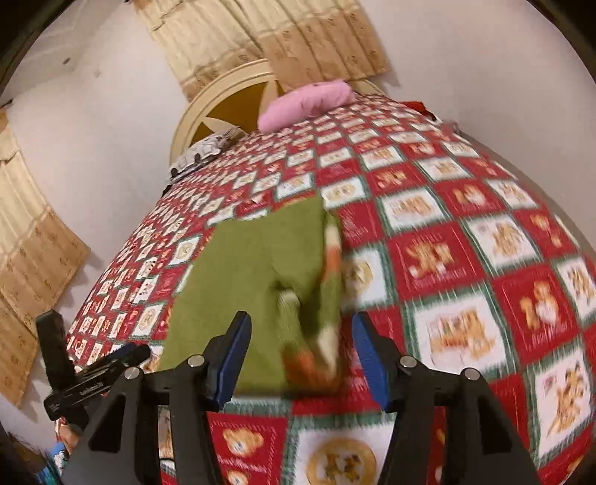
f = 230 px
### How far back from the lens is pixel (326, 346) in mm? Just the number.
172

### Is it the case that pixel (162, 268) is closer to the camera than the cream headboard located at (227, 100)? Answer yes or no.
yes

